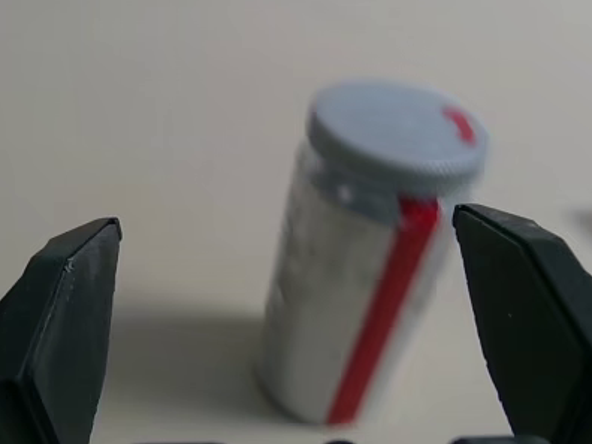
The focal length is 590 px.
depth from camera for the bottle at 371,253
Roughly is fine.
Around 0.16 m.
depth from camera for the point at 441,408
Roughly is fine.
Around 0.23 m.
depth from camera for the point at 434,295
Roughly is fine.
Around 0.28 m.
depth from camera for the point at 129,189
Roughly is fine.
Around 0.29 m.
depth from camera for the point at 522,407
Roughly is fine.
Around 0.10 m.
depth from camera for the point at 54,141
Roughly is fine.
Around 0.30 m.
